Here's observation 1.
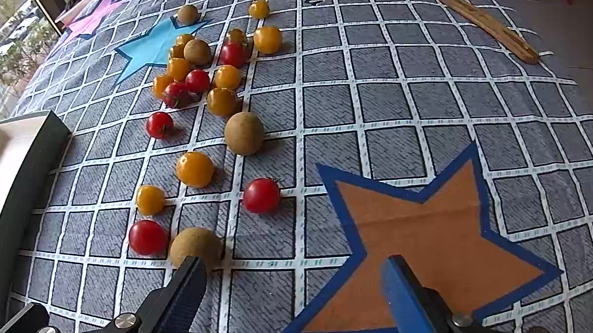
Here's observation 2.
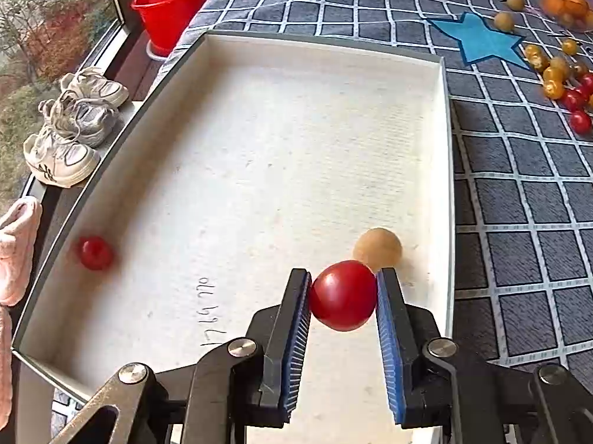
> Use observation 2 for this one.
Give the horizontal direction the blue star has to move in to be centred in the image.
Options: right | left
left
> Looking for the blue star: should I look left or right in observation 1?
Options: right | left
left
